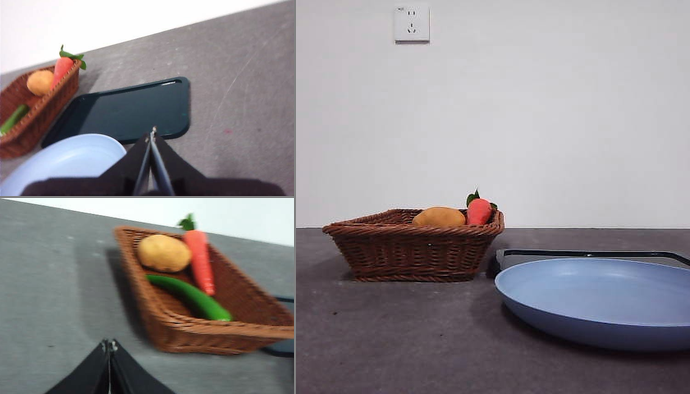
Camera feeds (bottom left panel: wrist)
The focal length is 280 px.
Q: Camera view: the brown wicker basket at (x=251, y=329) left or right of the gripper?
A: right
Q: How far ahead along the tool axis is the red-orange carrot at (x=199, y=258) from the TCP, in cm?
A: 34.7 centimeters
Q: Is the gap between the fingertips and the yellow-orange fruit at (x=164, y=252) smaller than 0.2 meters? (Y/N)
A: N
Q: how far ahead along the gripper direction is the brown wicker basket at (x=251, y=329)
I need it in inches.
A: 5.7 inches
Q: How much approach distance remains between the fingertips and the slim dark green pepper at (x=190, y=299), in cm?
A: 24.3 centimeters
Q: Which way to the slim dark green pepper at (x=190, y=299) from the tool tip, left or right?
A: right
